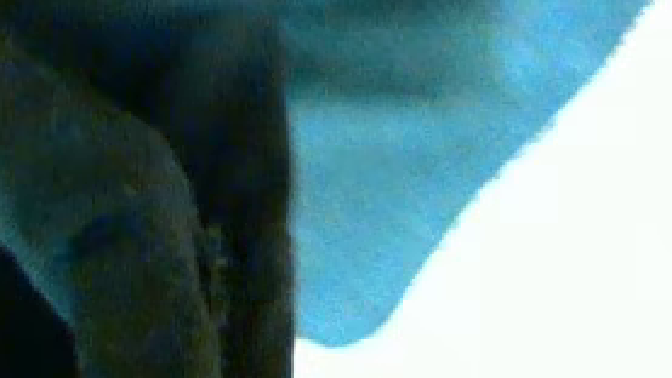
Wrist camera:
<question>How far do you reckon point 357,100 is from point 593,287, in centimeters?</question>
<answer>13.3 cm.</answer>
<question>Is point 61,8 nearer the camera than point 435,25 is? Return a boolean.</question>
<answer>True</answer>
<question>Where along the depth axis is point 336,362, counting from the camera, in centimeters?</question>
<answer>26.9 cm.</answer>
<question>Camera distance of point 357,100, in centimeters?</question>
<answer>16.0 cm.</answer>
